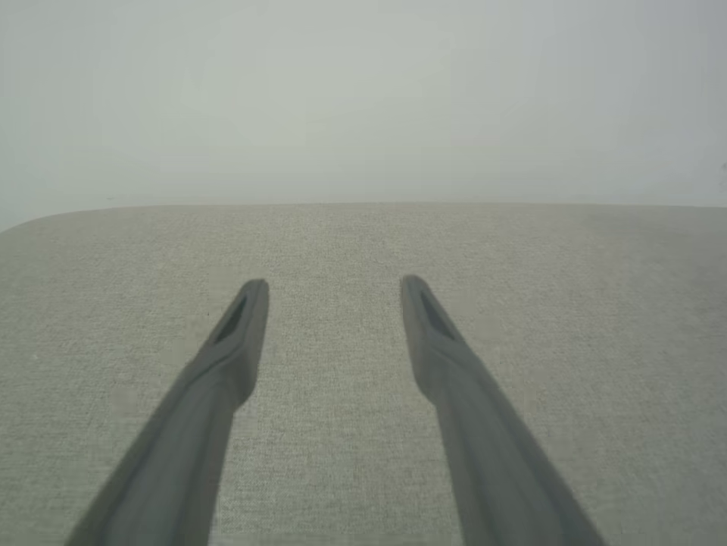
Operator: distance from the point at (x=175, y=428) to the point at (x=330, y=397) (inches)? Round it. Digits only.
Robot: 7
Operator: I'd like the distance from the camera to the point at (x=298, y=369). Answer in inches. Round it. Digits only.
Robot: 9
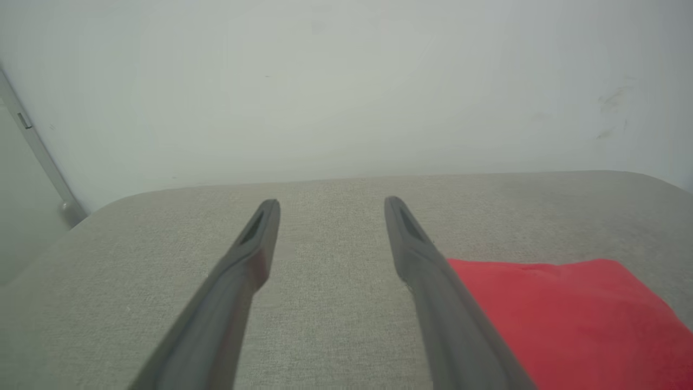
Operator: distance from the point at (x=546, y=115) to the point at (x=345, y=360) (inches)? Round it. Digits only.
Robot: 29
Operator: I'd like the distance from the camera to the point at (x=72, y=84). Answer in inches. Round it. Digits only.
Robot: 21
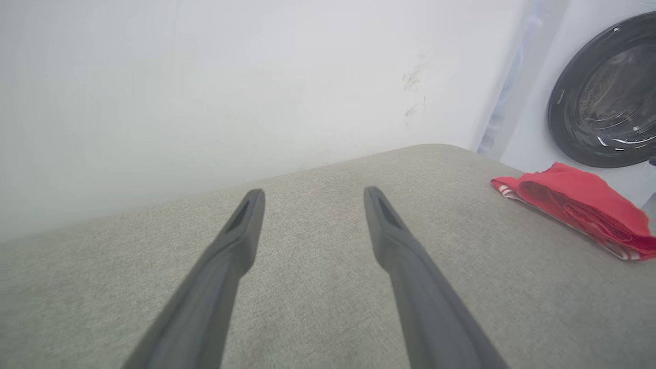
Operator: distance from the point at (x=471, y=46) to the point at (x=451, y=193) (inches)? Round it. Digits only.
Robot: 25
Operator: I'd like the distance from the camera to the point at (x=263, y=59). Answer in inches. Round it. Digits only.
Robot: 18
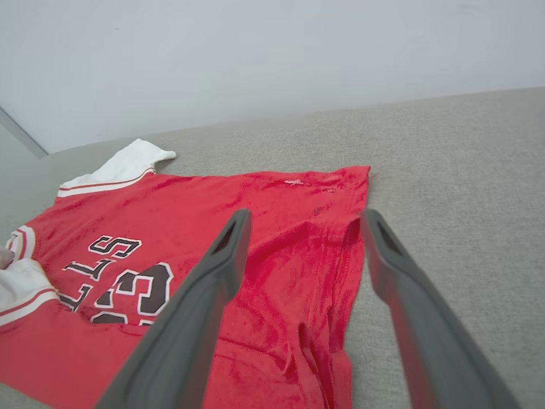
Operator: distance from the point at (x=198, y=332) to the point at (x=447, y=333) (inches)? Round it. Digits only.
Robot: 2
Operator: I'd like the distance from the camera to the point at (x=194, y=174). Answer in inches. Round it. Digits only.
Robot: 15
